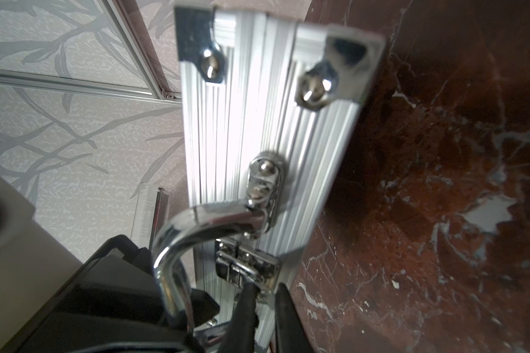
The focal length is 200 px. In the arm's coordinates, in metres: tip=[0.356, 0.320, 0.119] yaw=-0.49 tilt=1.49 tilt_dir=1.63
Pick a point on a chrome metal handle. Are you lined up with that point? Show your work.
Chrome metal handle: at (205, 222)
Spot straight below the gripper: (459, 295)
Error right in the picture ≈ 0.041 m (measured in the arm's xy plane; from this camera angle, the point appears left of the landing spot)
Error up in the picture ≈ 0.016 m
Picture right, in the arm's axes = (cos(yaw), sin(yaw)) = (cos(-0.49), sin(-0.49)) = (0.882, -0.471)
Picture up, in the arm's axes = (-sin(yaw), cos(yaw)) = (0.471, 0.882)
Move = error right × picture right + error up × picture up = 0.041 × (0.882, -0.471) + 0.016 × (0.471, 0.882) = (0.044, -0.005) m
New position = tip + move = (0.356, 0.320) + (0.044, -0.005) = (0.400, 0.315) m
Distance to move = √(0.044² + (-0.005)²) = 0.044 m
Lined up (within 0.02 m)? 0.044 ≥ 0.02, so no
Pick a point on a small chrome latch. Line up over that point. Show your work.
Small chrome latch: at (244, 265)
Spot straight below the gripper: (459, 295)
Error right in the picture ≈ 0.003 m
Error up in the picture ≈ 0.009 m
Picture right, in the arm's axes = (cos(yaw), sin(yaw)) = (cos(-0.49), sin(-0.49)) = (0.882, -0.471)
Picture up, in the arm's axes = (-sin(yaw), cos(yaw)) = (0.471, 0.882)
Move = error right × picture right + error up × picture up = 0.003 × (0.882, -0.471) + 0.009 × (0.471, 0.882) = (0.007, 0.007) m
New position = tip + move = (0.356, 0.320) + (0.007, 0.007) = (0.363, 0.327) m
Distance to move = √(0.007² + 0.007²) = 0.010 m
Lined up before the move (within 0.02 m)? 0.010 < 0.02, so yes
